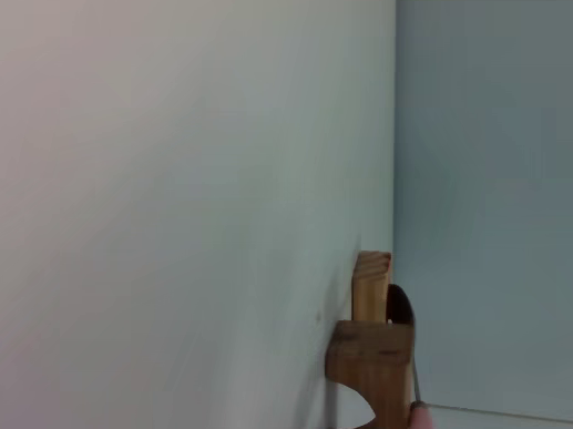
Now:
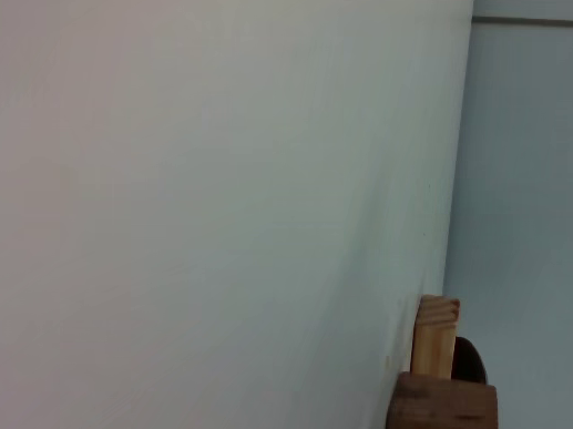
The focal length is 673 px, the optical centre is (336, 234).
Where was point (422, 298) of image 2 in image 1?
[360, 255]
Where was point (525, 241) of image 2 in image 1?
[462, 186]
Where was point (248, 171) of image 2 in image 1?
[184, 236]
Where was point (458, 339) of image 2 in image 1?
[390, 286]
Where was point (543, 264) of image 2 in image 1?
[479, 206]
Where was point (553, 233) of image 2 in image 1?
[486, 178]
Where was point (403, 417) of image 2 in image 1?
[338, 356]
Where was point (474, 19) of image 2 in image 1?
out of view
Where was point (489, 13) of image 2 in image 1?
out of view
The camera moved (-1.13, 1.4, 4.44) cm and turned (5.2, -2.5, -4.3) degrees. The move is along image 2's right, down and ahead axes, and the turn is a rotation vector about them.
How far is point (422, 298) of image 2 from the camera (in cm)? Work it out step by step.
Same point in image 1: (360, 255)
Lens distortion: small
Corrected for the turn = (360, 255) rotated by (-5.2, 2.5, 4.3) degrees = (386, 319)
Shift in x = 386 - 422 = -36 px
Pixels from centre = 386 - 336 = 50 px
Depth = (focal length · move right - pixels from centre · move ahead) / shift = (673 · (-1.13) - 50 · 4.44) / (-36) = (-760.49 - 222) / (-36) = -982.49 / (-36) = 27.3 cm
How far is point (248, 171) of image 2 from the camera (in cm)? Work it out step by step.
Same point in image 1: (184, 236)
Lens distortion: small
Corrected for the turn = (184, 236) rotated by (-5.2, 2.5, 4.3) degrees = (212, 287)
Shift in y = 287 - 171 = 116 px
Pixels from centre = 287 - 234 = 53 px
Depth = (focal length · move down - pixels from centre · move ahead) / shift = (673 · 1.4 - 53 · 4.44) / 116 = (942.2 - 235.32) / 116 = 706.88 / 116 = 6.1 cm
